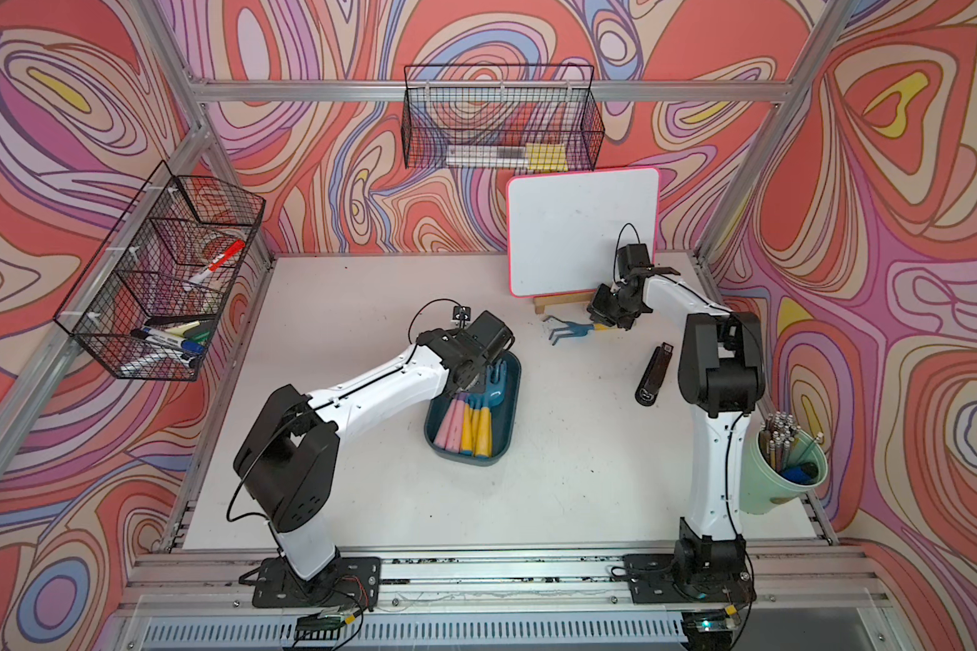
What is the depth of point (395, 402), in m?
0.53
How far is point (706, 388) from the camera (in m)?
0.61
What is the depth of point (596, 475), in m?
0.86
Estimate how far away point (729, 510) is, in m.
0.64
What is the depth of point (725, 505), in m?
0.64
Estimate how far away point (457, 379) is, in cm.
61.5
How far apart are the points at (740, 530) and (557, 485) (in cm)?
29.7
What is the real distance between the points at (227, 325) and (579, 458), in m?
0.84
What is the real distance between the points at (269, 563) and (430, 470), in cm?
30.6
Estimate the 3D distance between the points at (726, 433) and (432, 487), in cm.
50.1
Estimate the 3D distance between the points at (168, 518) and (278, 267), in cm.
61.7
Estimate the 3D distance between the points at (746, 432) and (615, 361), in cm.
39.5
